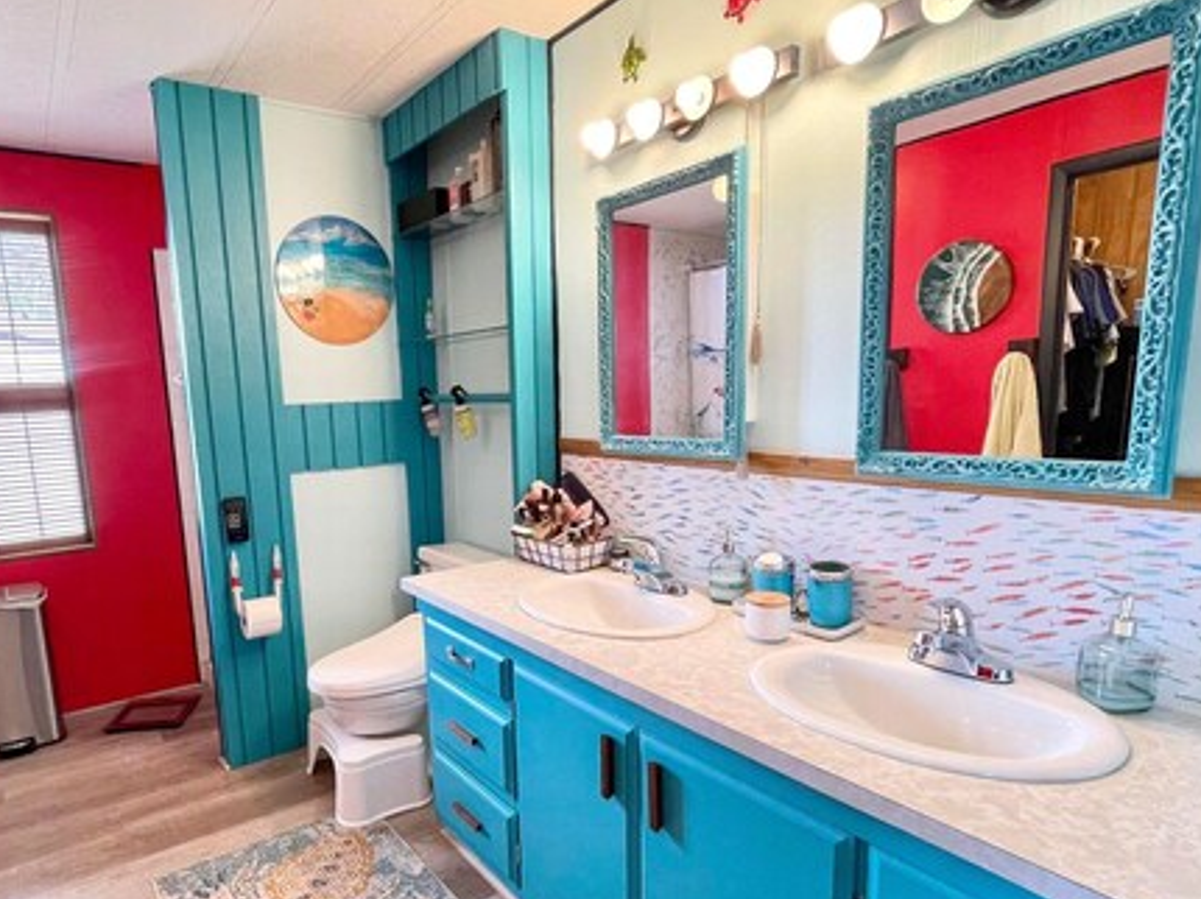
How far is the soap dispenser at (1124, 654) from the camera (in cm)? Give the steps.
Opposite edges: (1123, 594), (1123, 715)
True size ~ 19.4 cm
Apparent size = 715 - 594 = 121 px
Focal length ~ 720 px
Distance = focal length * true size / apparent size = 720 * 19.4 / 121 = 115.4 cm
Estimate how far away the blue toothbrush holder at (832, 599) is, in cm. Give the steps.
Opposite edges: (830, 560), (831, 630)
True size ~ 14.7 cm
Apparent size = sqrt((831 - 830)**2 + (630 - 560)**2) = 70 px
Distance = focal length * true size / apparent size = 720 * 14.7 / 70 = 151.2 cm
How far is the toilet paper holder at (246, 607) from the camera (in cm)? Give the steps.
Opposite edges: (237, 551), (245, 640)
True size ~ 32.9 cm
Apparent size = sqrt((245 - 237)**2 + (640 - 551)**2) = 89 px
Distance = focal length * true size / apparent size = 720 * 32.9 / 89 = 266.2 cm
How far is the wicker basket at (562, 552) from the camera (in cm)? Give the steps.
Opposite edges: (514, 553), (610, 558)
True size ~ 28.6 cm
Apparent size = sqrt((610 - 514)**2 + (558 - 553)**2) = 96 px
Distance = focal length * true size / apparent size = 720 * 28.6 / 96 = 214.5 cm
